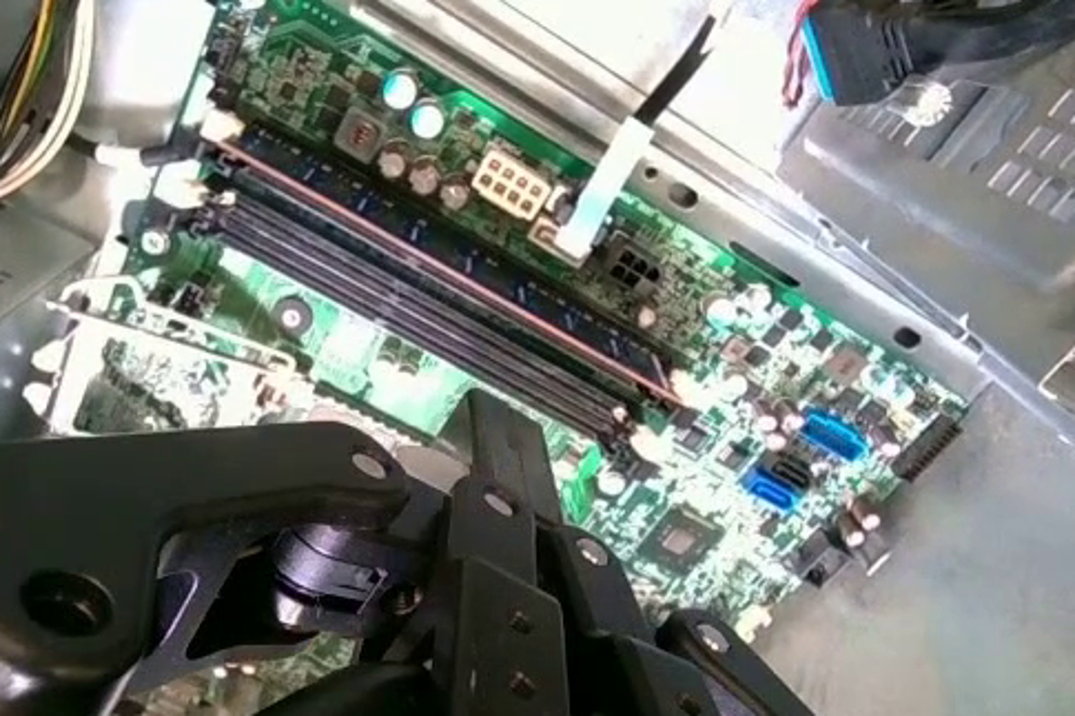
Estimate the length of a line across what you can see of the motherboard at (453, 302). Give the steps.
Physical size ≈ 24.1 cm
Endpoints: (154, 191), (916, 476)
Apparent size = √((916 - 154)² + (476 - 191)²) = 814 px
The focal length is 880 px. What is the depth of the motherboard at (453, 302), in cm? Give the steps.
Depth = focal length × physical size / apparent size = 880 × 24.1 / 814 = 26.1 cm
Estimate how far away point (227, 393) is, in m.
0.269
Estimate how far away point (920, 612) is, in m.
0.258
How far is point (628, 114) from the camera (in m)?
0.241
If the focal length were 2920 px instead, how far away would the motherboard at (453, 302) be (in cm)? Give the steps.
Depth = focal length × physical size / apparent size = 2920 × 24.1 / 814 = 86.5 cm
